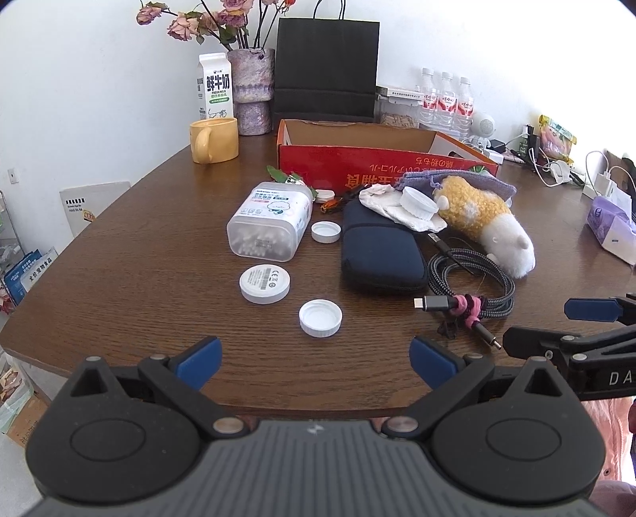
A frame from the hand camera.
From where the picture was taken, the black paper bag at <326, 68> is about 612mm away.
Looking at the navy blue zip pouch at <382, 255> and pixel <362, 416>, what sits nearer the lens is pixel <362, 416>.
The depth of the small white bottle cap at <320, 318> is 204mm.
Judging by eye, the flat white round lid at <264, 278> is 235mm from the camera.
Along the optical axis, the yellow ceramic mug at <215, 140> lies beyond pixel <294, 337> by 285mm.
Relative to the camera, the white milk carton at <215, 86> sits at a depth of 583mm.
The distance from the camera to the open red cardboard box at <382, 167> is 366mm.
